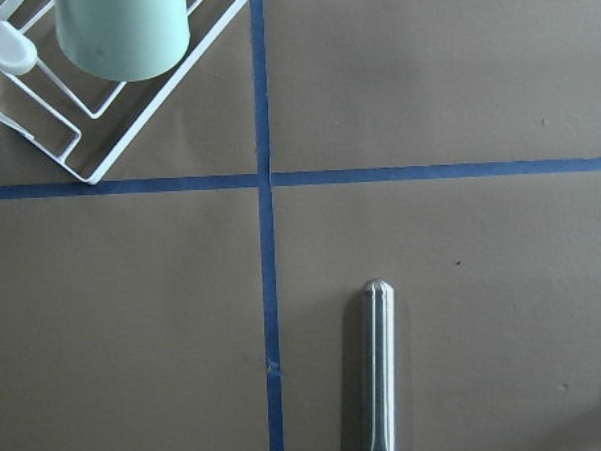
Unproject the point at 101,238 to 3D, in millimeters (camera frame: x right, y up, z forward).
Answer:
(-141, -9, 437)

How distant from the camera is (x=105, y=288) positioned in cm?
43.3

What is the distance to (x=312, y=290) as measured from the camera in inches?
17.11

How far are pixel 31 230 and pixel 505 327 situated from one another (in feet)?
1.13

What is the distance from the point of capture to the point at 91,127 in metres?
0.44

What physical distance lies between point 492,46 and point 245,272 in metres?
0.24

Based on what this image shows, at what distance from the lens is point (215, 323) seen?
432 millimetres

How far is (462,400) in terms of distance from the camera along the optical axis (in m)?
0.43

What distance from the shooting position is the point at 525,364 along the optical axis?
43.1 cm

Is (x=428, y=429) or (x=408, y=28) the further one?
(x=408, y=28)

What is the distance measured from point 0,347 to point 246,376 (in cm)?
17.2

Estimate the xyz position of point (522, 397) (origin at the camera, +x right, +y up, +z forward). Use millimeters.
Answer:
(157, -122, 429)

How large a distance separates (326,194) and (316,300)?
2.99 inches

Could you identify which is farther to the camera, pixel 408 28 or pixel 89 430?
pixel 408 28

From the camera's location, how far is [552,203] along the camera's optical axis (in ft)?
1.45

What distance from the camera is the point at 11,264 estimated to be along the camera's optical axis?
434mm

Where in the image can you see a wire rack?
(148,94)
